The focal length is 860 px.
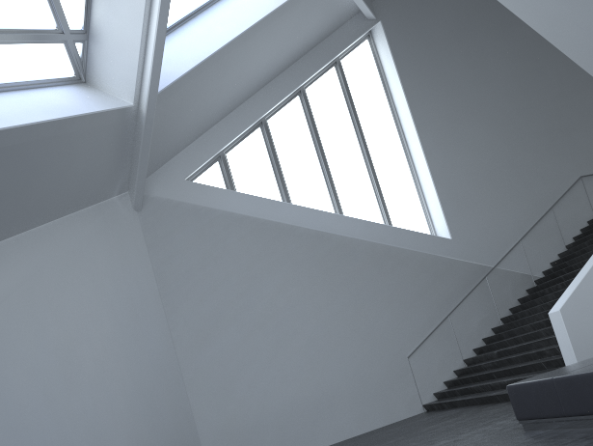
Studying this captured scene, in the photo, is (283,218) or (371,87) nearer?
(283,218)

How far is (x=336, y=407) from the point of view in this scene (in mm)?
17903

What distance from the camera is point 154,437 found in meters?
14.9

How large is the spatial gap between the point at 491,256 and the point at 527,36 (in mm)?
7108

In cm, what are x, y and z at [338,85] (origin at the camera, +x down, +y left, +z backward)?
(-341, -106, -2139)

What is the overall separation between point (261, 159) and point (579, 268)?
24.9 ft

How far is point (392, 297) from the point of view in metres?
19.4

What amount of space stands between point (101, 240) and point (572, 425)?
9447 millimetres

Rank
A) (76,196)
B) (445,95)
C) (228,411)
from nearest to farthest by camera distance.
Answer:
(76,196)
(228,411)
(445,95)

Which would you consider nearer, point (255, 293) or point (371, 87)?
point (255, 293)

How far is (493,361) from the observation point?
17.4 metres

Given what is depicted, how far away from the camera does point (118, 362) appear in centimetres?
1465

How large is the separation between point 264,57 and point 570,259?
9.08 meters

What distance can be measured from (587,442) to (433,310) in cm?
1216

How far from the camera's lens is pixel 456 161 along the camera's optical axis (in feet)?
70.8

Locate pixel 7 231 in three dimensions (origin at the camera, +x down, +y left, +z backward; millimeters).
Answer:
(132, 4368, -13186)

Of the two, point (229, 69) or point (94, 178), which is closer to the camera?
point (94, 178)

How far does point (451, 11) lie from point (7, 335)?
51.0 ft

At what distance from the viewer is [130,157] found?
652 inches

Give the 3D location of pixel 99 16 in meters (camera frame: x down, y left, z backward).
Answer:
(-3.48, 3.32, -14.86)

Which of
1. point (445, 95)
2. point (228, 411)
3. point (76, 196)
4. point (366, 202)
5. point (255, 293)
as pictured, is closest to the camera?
point (76, 196)

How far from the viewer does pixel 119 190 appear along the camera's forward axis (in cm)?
1674

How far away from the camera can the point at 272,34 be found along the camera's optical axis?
18561 mm
